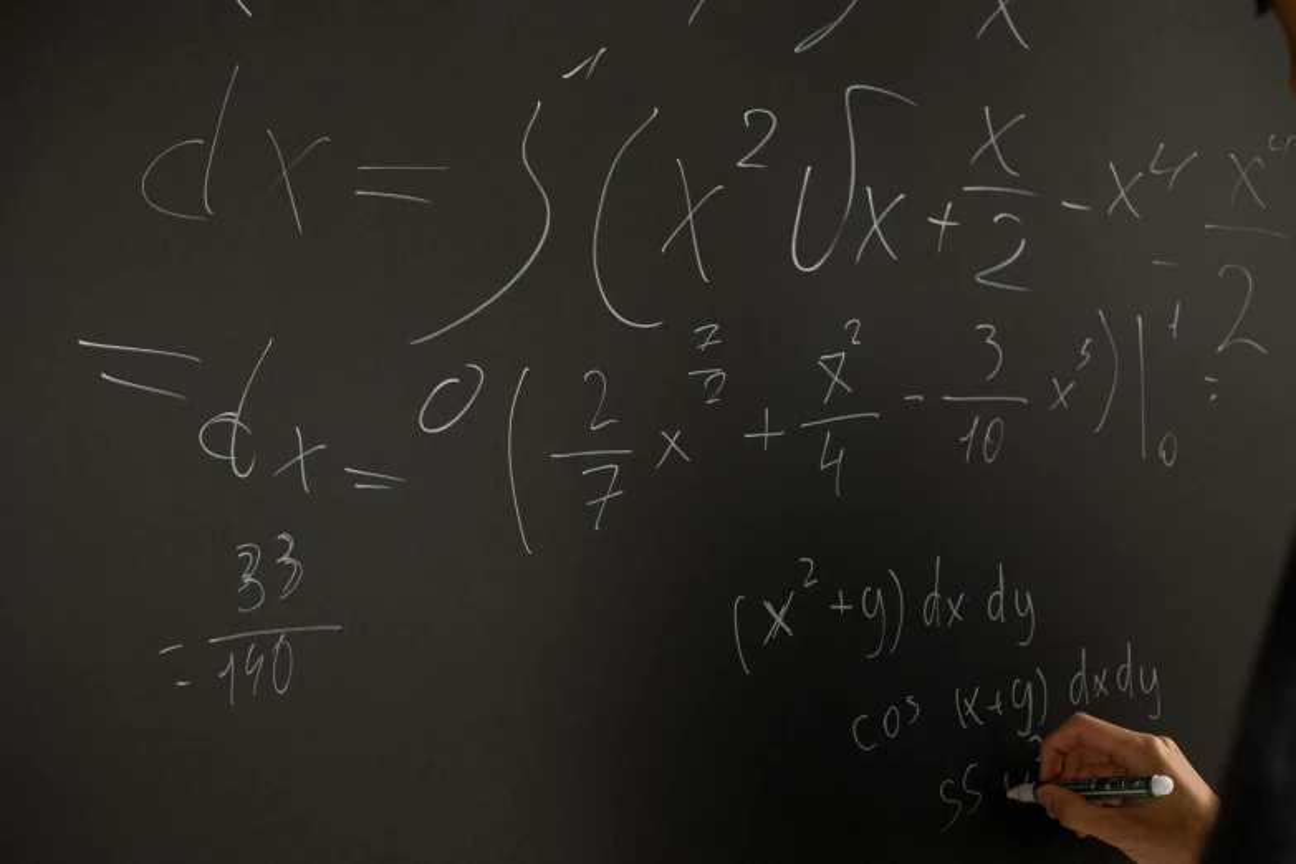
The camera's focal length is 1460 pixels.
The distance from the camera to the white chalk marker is 1119 mm.
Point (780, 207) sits 1068 mm from the camera.
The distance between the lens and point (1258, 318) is 1256 mm.
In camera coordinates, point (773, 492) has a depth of 1076 mm.
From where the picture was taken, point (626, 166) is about 1021 mm away.
